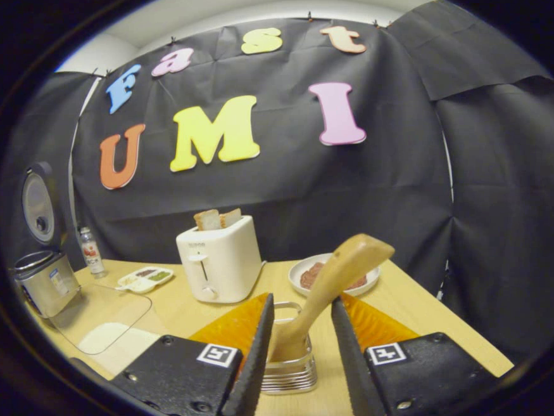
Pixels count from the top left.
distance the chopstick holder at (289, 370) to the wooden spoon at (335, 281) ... 9.3 centimetres
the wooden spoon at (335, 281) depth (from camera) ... 11.9 centimetres
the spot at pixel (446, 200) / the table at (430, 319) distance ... 62.8 centimetres
